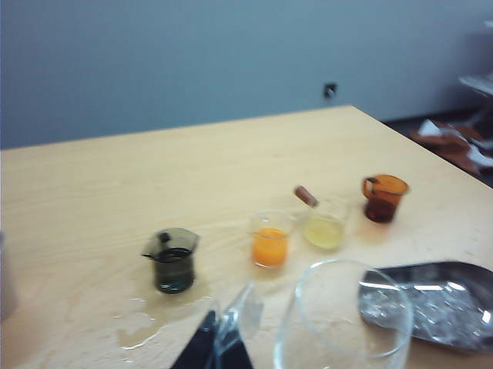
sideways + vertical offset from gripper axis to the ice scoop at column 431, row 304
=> It's 21.2 cm to the right and 23.5 cm down.
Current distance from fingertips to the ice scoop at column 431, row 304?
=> 38.8 cm, roughly.
